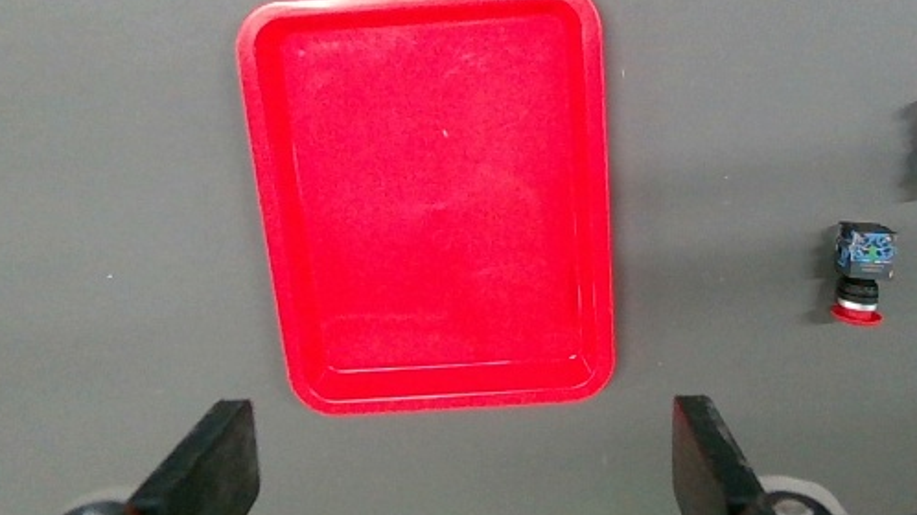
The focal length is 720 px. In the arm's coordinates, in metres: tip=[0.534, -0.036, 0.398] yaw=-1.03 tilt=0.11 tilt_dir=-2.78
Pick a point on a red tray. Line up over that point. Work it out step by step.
Red tray: at (426, 125)
Going straight down, the gripper lands at: (509, 152)
Offset right in the image ~ -0.064 m
Offset up in the image ~ 0.022 m
Image right, in the arm's axes = (cos(yaw), sin(yaw)) = (cos(-1.03), sin(-1.03)) = (0.515, -0.857)
Image up, in the arm's axes = (-sin(yaw), cos(yaw)) = (0.857, 0.515)
Move = offset right * image right + offset up * image up = -0.064 * (0.515, -0.857) + 0.022 * (0.857, 0.515) = (-0.014, 0.066) m
New position = tip + move = (0.534, -0.036) + (-0.014, 0.066) = (0.520, 0.030) m
Length of the move = sqrt((-0.014)**2 + 0.066**2) = 0.067 m
Already lined up (within 0.02 m)? 0.067 >= 0.02, so no
